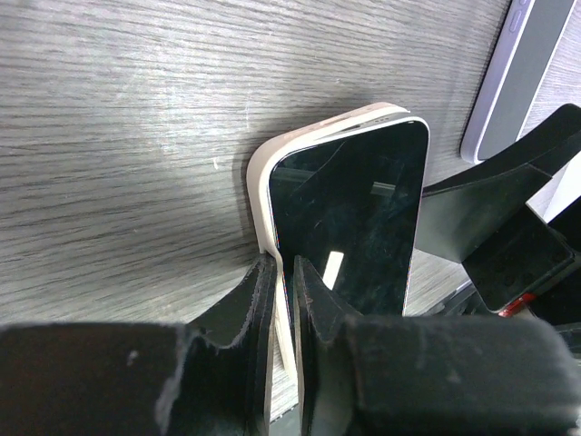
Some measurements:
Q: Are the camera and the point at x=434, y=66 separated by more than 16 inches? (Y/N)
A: N.
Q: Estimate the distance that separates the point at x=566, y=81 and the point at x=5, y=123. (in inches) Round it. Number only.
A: 18
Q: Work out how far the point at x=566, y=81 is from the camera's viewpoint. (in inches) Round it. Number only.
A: 14
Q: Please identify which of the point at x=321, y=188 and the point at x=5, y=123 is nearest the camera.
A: point at x=5, y=123
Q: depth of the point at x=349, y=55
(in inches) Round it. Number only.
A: 5
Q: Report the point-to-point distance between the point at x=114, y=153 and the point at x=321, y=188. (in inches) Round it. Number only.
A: 3
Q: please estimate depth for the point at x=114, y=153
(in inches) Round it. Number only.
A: 4
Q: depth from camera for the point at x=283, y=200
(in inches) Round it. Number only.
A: 5
